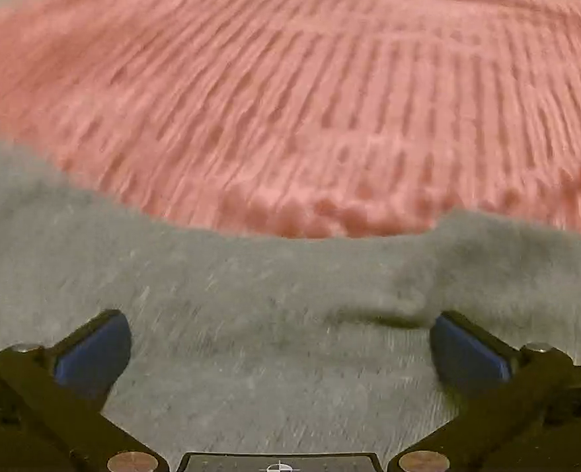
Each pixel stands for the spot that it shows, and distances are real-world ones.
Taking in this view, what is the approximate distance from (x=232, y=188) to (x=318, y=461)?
5.38 inches

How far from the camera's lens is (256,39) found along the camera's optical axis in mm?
274

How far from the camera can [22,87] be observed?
241mm

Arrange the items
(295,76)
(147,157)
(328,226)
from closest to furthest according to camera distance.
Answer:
1. (328,226)
2. (147,157)
3. (295,76)

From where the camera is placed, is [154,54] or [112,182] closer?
[112,182]

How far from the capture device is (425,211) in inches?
6.95

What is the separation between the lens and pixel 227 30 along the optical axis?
0.28 m

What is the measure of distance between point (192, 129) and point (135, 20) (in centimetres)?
13.9

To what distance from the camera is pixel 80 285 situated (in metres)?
0.13

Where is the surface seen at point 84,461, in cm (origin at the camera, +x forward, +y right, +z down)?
(6.3, -2.9, 3.3)

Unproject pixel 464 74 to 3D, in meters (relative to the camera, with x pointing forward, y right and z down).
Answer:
(0.248, 0.095, -0.086)

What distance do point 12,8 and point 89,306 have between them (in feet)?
1.08

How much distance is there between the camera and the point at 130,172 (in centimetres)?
19.6

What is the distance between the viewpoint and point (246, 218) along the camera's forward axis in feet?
0.59

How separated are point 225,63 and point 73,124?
0.09 meters

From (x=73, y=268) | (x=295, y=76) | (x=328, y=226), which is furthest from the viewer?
(x=295, y=76)

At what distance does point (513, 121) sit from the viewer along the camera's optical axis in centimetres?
21.8

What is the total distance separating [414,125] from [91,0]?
270 millimetres

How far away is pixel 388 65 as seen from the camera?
0.25 metres

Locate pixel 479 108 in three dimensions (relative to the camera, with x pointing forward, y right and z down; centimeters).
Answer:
(22.6, 9.3, -6.1)

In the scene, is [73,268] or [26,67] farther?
[26,67]

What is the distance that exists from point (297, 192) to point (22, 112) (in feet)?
0.50

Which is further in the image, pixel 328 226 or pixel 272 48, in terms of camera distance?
pixel 272 48
